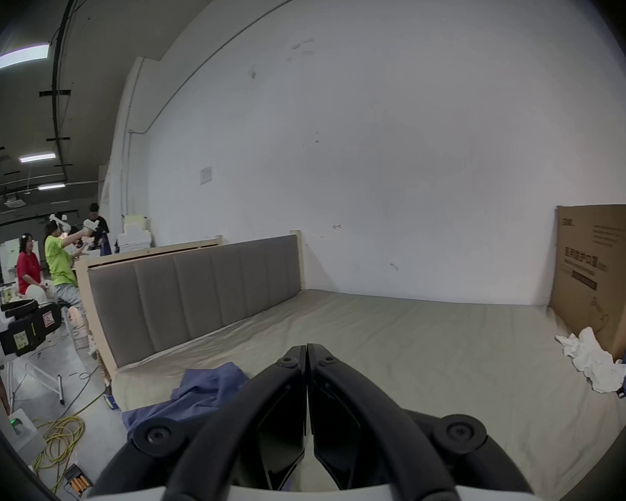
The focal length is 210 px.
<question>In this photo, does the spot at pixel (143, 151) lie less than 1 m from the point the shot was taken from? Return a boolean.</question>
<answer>False</answer>
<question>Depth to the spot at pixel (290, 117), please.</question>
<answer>1.30 m</answer>
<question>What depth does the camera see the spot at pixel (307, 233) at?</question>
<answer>1.36 m</answer>
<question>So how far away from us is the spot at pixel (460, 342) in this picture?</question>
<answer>0.58 m</answer>
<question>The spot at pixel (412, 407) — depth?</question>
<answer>0.37 m</answer>
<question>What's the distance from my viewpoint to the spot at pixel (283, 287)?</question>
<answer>1.21 m</answer>
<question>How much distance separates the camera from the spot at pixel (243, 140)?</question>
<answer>1.56 m</answer>
